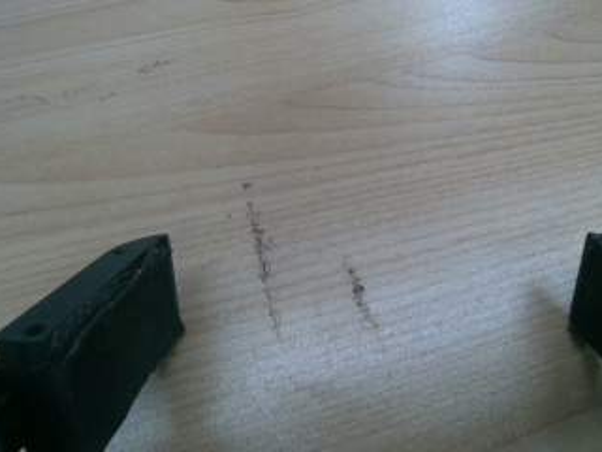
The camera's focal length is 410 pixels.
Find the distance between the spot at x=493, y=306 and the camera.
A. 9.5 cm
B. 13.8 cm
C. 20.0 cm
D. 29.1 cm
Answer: A
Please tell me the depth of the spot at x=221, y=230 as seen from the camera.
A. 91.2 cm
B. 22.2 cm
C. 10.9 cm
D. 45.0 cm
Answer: C
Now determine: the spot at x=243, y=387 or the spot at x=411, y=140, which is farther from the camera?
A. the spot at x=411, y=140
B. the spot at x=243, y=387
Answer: A
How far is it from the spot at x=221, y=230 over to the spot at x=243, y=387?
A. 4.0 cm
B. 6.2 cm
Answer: A
